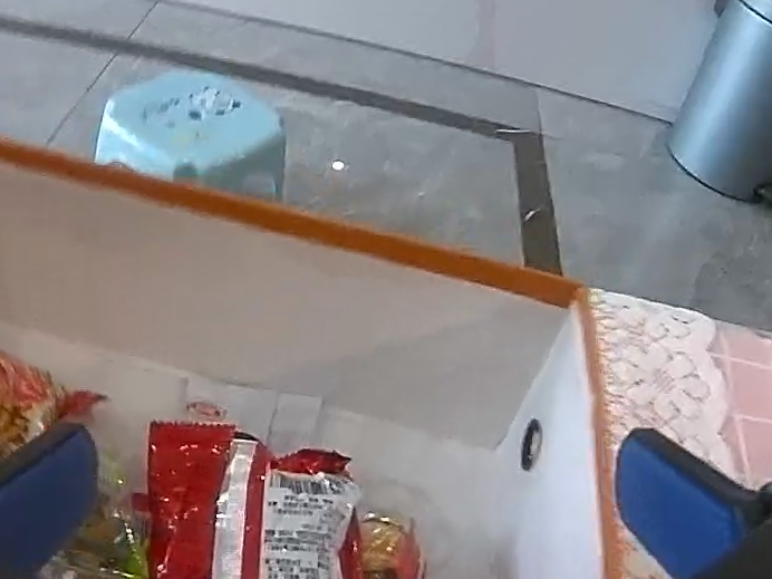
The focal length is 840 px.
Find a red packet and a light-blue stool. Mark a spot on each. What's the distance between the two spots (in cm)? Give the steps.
Red packet: at (177, 534), depth ≈ 28.2 cm
Light-blue stool: at (186, 126), depth ≈ 104.2 cm
Gap across the image ≈ 29.2 cm
Depth gap = 104.2 − 28.2 = 76.0 cm
Total distance = √(gap across the image² + depth gap²) = √(29.2² + 76.0²) = 81.4 cm
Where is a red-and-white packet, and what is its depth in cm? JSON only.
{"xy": [299, 540], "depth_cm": 28.2}
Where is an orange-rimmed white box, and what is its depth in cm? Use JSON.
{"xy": [259, 289], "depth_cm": 35.6}
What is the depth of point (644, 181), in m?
1.49
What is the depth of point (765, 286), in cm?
131.7
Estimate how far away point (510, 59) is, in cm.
164.8
